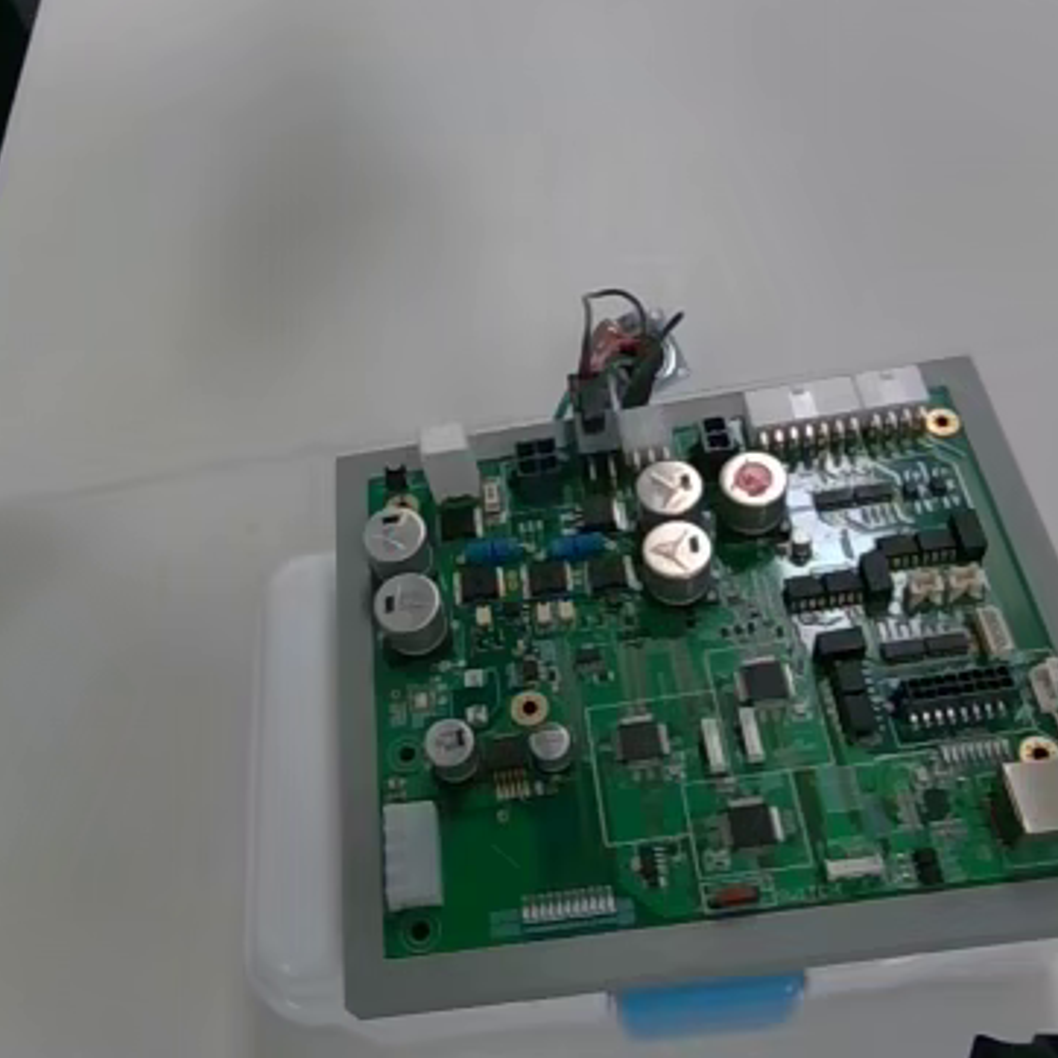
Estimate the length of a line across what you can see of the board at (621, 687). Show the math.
True size ≈ 17.2 cm
Endpoints: (374, 723), (1045, 626)
Size in the image = √((1045 − 374)² + (723 − 626)²) = 678 px
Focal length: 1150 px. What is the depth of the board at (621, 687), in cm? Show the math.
Depth = focal length × true size / size in the image = 1150 × 17.2 / 678 = 29.2 cm
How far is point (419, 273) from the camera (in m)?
0.603
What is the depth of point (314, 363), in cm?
57.7
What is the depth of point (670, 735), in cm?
28.8
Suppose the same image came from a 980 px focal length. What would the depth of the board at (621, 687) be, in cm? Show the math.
Depth = focal length × true size / size in the image = 980 × 17.2 / 678 = 24.9 cm
